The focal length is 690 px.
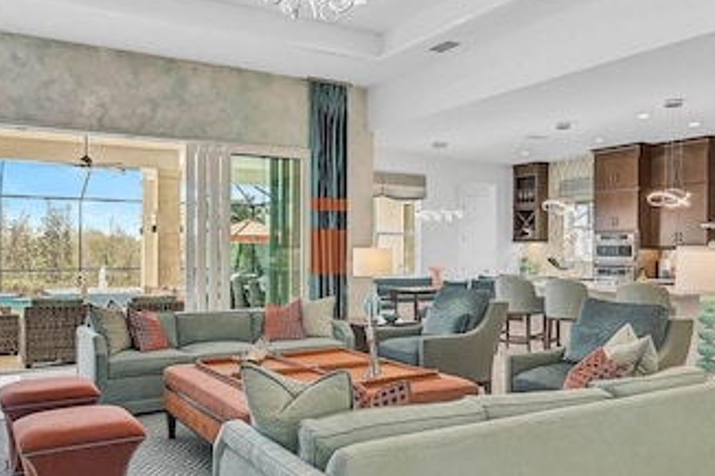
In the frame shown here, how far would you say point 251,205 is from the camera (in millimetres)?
8142

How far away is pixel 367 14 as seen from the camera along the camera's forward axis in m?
6.73

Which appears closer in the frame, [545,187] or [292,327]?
[292,327]

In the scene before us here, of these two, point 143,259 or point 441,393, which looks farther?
point 143,259

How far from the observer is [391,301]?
10.1 meters

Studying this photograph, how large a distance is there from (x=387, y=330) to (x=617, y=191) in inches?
215

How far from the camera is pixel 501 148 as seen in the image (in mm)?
10740

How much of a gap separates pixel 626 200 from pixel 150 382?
7674 millimetres

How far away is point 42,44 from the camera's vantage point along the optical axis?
6801mm

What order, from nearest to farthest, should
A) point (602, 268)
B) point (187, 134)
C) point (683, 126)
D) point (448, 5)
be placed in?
1. point (448, 5)
2. point (187, 134)
3. point (683, 126)
4. point (602, 268)

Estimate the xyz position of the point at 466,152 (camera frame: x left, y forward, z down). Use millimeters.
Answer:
(-1758, 11292, -1379)

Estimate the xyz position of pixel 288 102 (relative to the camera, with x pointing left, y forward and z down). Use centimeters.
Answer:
(82, 826, -161)

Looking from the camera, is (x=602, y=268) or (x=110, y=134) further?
(x=602, y=268)

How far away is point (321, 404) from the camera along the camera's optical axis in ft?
7.83

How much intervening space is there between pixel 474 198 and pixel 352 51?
621cm

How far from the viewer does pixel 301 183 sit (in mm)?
8414

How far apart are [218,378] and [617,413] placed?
8.59ft

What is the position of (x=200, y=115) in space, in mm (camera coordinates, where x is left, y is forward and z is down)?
(1724, 7628, -1341)

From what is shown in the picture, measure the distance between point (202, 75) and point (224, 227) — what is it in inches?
66.4

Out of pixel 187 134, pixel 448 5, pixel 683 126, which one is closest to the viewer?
pixel 448 5

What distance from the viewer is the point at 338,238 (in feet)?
28.1

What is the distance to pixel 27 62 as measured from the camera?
22.0 ft

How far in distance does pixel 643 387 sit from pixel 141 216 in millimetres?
11023
